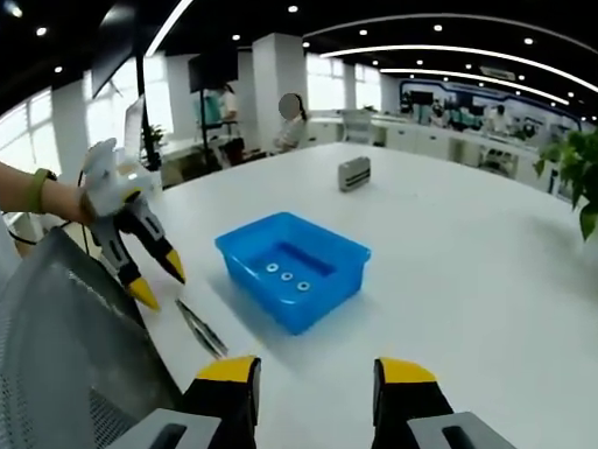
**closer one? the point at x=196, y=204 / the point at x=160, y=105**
The point at x=196, y=204

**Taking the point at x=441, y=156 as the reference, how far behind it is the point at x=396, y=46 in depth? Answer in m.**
1.52 metres

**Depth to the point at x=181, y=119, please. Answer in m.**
3.89 metres

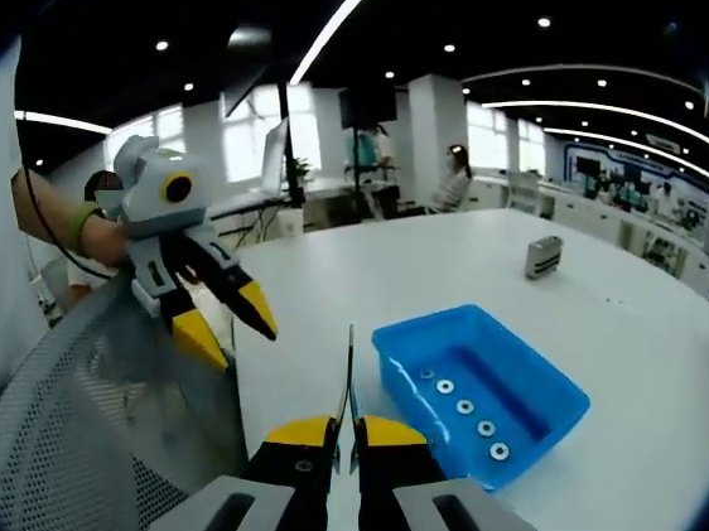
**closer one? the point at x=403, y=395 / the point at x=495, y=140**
The point at x=403, y=395

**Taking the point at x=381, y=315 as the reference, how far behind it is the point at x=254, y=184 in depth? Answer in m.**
3.63 metres

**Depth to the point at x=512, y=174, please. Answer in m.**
2.59 metres

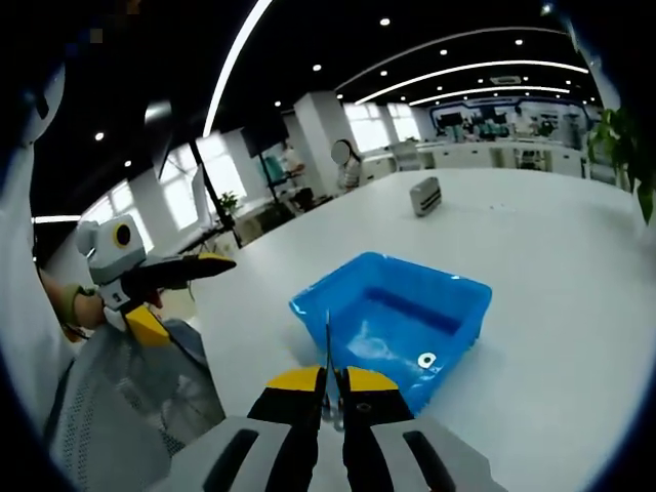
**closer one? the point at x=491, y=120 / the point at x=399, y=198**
The point at x=399, y=198

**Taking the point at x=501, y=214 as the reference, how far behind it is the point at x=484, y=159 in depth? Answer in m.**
1.45 metres

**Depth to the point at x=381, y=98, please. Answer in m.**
4.88 metres

